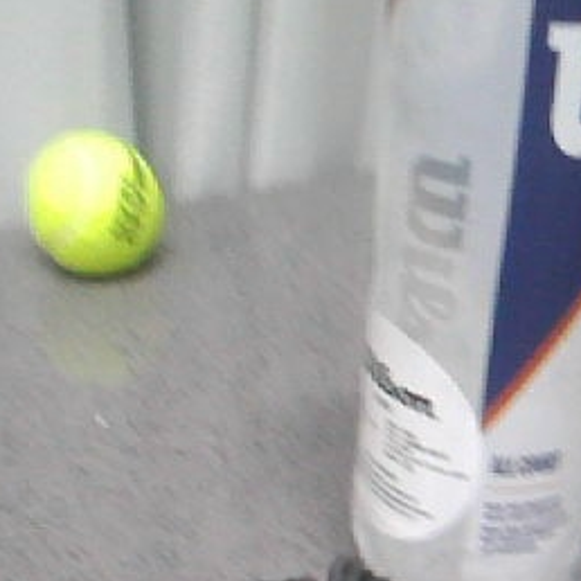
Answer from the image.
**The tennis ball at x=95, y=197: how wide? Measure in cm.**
6.3cm

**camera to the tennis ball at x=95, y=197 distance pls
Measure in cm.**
51.3cm

